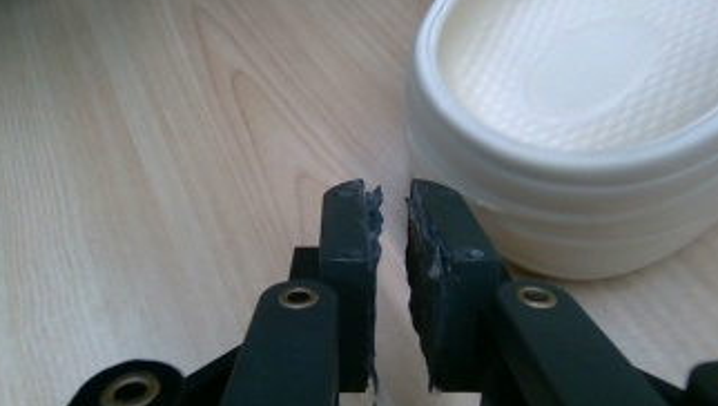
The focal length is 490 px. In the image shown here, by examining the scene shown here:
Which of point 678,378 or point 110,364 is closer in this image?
point 678,378

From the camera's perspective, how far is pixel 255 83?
18.5 centimetres

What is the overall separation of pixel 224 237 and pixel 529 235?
0.095 m

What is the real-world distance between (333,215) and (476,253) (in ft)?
0.092

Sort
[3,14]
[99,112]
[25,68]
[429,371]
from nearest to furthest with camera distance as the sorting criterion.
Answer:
1. [429,371]
2. [99,112]
3. [25,68]
4. [3,14]

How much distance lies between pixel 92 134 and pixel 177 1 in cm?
7.7

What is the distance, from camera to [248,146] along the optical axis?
171mm

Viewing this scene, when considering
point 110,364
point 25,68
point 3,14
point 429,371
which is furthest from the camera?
point 3,14

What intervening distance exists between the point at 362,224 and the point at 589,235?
0.150 ft

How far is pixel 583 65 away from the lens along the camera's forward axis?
0.135m

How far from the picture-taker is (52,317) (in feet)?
0.488

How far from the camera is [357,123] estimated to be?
0.169 meters

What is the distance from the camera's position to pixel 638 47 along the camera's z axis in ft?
0.445

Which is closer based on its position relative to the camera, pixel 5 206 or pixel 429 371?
pixel 429 371

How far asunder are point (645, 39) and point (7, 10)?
28.1 cm

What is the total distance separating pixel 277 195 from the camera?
15.9 centimetres

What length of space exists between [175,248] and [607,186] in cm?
12.5

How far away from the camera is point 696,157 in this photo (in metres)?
0.086

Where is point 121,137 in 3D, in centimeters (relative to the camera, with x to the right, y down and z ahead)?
(-9.1, -2.5, 18.2)

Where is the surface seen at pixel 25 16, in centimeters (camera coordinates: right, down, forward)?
(-16.4, -9.2, 23.1)

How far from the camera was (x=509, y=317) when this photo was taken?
0.068 metres

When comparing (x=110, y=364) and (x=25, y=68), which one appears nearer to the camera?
(x=110, y=364)

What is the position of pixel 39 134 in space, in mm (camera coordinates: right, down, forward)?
(-129, -27, 190)
